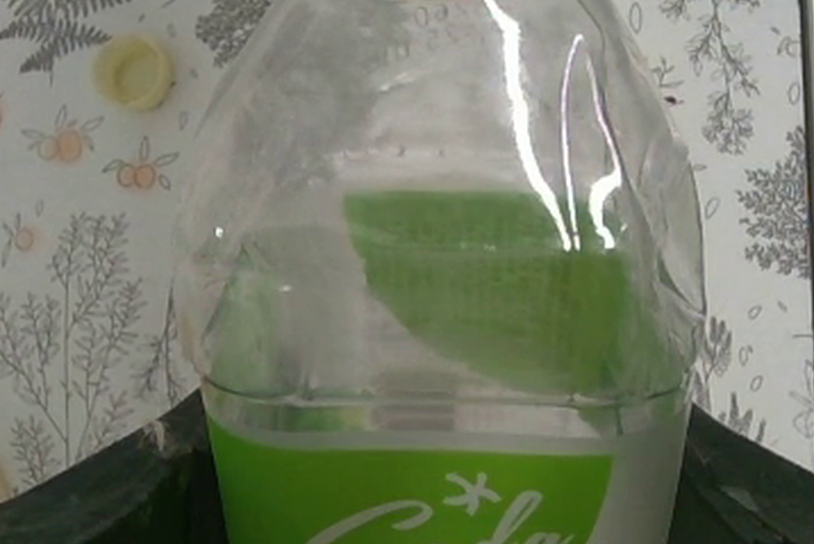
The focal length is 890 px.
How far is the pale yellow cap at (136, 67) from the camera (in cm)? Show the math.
True size ≈ 3.1 cm
Edges: (117, 106), (151, 38)
Size in pixels = √((151 − 117)² + (106 − 38)²) = 76 px
Distance from the camera = focal length × true size / size in pixels = 890 × 3.1 / 76 = 36.3 cm
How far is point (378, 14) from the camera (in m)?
0.080
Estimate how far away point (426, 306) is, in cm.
8.0
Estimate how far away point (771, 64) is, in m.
0.324
